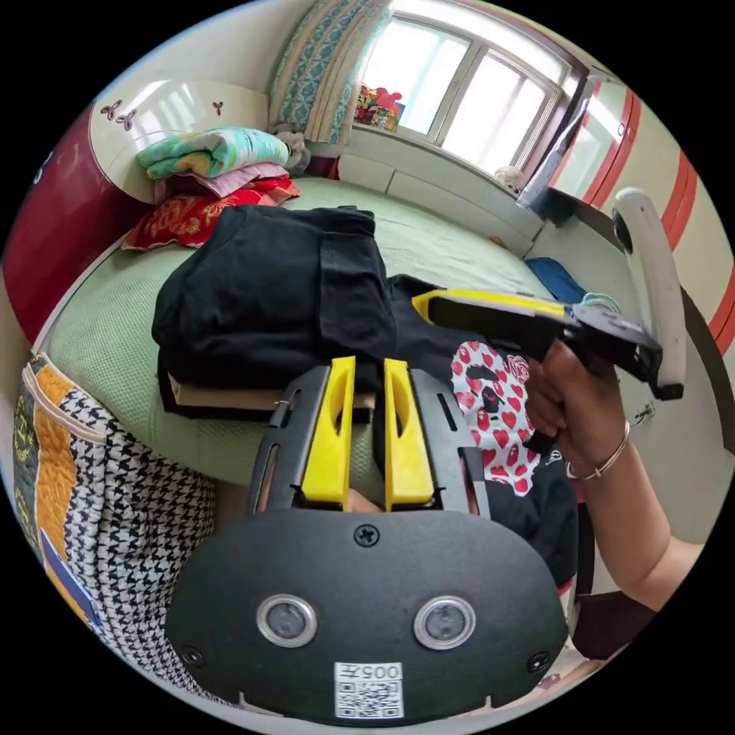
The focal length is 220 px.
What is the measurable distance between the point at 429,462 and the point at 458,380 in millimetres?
364

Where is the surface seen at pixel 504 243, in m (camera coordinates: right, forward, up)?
(1.130, 1.445, 1.110)

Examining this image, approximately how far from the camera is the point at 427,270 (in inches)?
24.03

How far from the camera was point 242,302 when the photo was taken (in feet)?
0.652

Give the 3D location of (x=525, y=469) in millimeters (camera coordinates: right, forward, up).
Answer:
(310, 345, -193)

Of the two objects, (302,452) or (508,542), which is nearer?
(508,542)

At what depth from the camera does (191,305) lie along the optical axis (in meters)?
0.159

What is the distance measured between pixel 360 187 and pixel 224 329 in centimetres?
156.9

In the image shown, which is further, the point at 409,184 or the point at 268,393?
the point at 409,184

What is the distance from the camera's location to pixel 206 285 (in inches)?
6.82

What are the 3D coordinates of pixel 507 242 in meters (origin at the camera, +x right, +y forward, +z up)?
(1.179, 1.458, 1.145)

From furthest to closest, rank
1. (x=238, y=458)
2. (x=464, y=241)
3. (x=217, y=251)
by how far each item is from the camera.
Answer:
(x=464, y=241)
(x=238, y=458)
(x=217, y=251)

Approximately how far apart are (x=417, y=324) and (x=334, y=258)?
0.724 ft

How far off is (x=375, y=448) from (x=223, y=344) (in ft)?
0.800

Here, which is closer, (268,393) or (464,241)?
(268,393)

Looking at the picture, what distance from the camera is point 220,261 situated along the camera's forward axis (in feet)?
0.631

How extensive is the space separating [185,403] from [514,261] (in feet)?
6.159

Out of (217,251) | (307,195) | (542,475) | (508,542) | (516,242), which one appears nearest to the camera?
(508,542)

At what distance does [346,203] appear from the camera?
85.6cm

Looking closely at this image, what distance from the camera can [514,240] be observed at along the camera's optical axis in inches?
56.51

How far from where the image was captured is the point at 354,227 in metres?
0.325

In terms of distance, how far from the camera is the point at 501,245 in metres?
1.453

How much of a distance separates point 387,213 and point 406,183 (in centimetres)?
64.0
